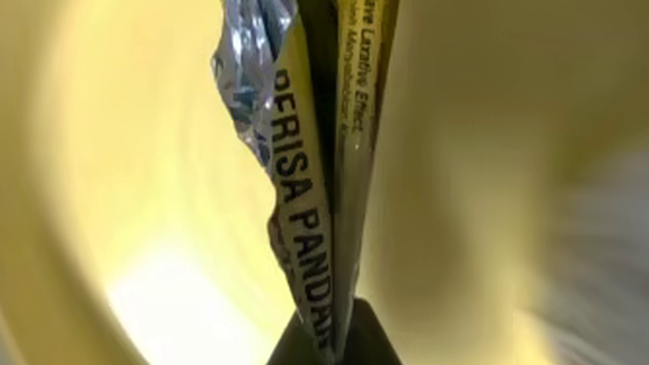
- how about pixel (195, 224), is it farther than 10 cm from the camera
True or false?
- True.
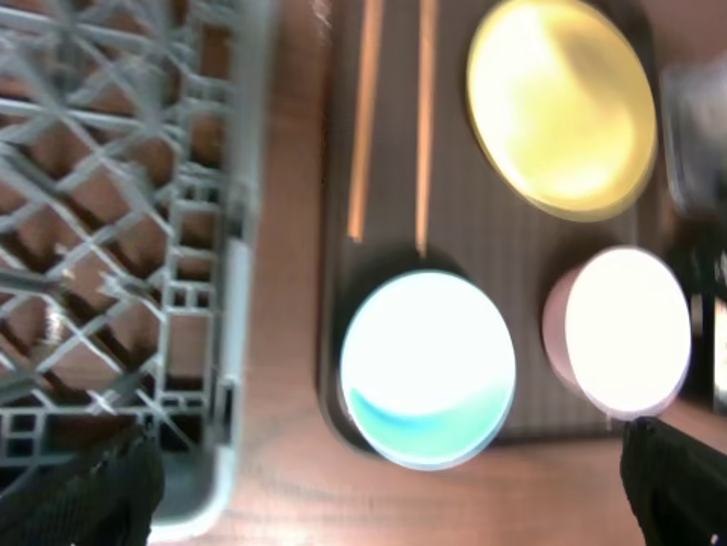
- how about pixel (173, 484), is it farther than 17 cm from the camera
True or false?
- True.
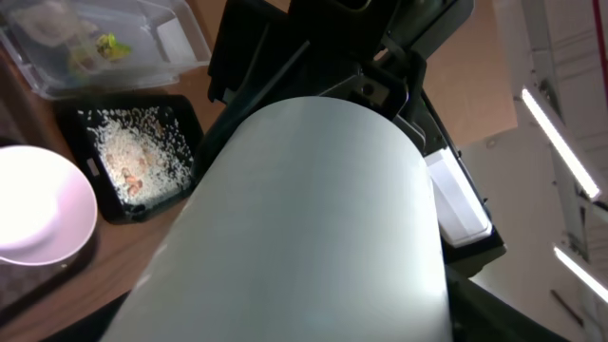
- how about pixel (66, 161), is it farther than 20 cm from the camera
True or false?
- True.
